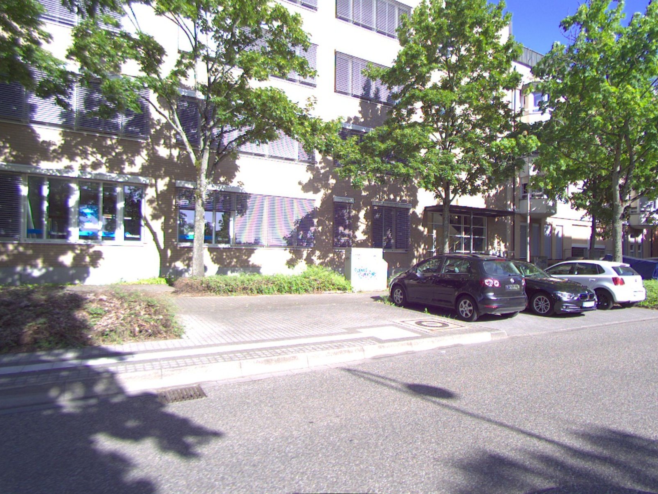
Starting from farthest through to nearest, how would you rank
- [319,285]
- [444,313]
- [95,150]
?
[95,150] → [319,285] → [444,313]

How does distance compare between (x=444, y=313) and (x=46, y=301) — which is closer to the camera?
(x=46, y=301)

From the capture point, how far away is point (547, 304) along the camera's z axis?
1075cm

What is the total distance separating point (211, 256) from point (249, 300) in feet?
24.7

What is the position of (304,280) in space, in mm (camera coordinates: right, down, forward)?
(-840, 1108, 14048)

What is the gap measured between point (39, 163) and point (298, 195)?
33.3ft

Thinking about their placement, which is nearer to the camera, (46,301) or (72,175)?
(46,301)

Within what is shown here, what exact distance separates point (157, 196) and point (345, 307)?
10.5m

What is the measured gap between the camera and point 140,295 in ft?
23.0

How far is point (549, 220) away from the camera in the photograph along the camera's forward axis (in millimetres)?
29522

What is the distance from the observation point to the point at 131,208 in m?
20.8

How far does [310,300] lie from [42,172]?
11278 mm

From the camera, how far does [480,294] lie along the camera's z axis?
942 centimetres

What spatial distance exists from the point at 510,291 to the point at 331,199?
12208 millimetres

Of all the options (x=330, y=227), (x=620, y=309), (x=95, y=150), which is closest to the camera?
(x=620, y=309)

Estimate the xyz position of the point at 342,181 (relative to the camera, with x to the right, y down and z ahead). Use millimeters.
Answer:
(725, -3246, 20919)

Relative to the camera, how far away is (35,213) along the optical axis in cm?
1770

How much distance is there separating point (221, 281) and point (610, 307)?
39.1ft

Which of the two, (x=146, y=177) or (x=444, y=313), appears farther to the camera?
(x=146, y=177)

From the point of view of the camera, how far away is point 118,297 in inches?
278

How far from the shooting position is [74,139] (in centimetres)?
1522

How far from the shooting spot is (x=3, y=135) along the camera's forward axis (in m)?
14.2

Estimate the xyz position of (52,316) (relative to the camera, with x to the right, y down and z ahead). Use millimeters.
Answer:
(-4200, 1010, 6238)
